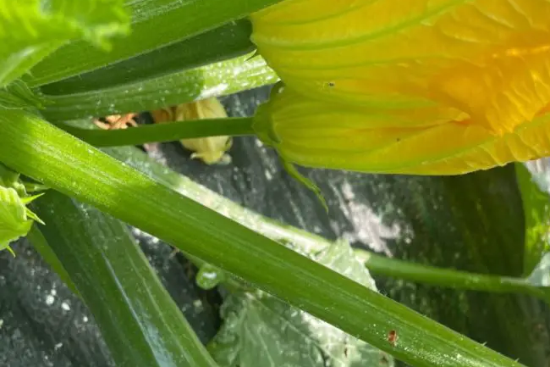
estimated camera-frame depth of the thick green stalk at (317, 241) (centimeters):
72.7
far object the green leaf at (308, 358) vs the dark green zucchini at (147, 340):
green leaf
